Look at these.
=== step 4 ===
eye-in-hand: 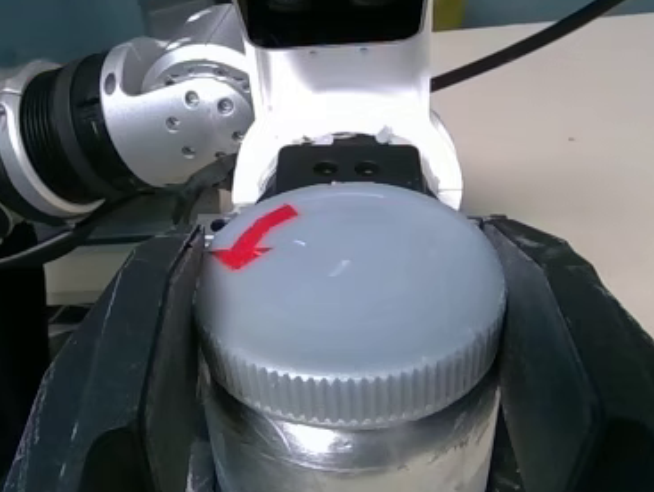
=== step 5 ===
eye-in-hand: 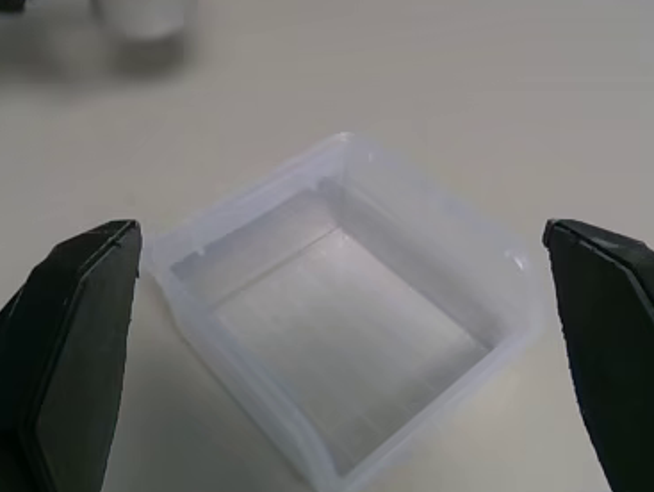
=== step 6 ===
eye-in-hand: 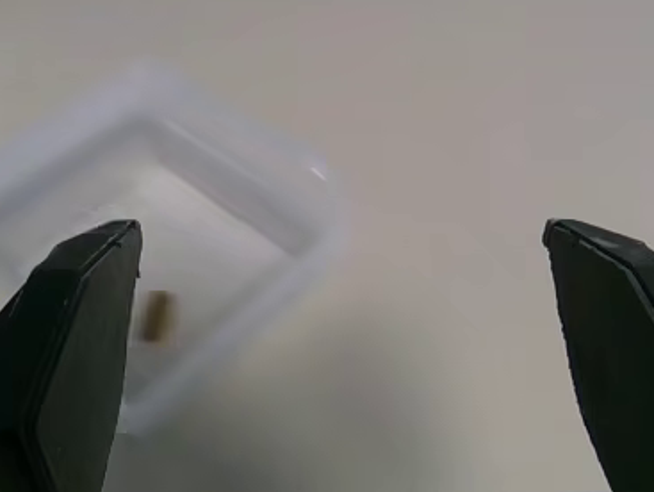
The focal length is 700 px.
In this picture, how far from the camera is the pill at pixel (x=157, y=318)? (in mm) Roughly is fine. 251 mm
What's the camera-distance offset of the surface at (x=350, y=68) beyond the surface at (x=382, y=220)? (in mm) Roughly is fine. 67 mm
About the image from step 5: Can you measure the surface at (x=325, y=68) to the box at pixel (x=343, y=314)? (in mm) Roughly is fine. 176 mm
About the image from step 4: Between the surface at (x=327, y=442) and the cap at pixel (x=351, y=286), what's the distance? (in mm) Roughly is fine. 25 mm
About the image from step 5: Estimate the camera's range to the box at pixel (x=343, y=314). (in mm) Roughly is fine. 286 mm
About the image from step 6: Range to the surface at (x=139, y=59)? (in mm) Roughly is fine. 354 mm
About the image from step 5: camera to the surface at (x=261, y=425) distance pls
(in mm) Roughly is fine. 252 mm
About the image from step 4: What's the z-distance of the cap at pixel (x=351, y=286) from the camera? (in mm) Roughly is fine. 116 mm
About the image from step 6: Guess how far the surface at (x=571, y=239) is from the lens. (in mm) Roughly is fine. 118 mm
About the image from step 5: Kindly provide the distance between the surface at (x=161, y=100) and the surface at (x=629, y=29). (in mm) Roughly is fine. 286 mm
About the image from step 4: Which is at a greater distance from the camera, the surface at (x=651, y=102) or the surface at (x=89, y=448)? the surface at (x=651, y=102)
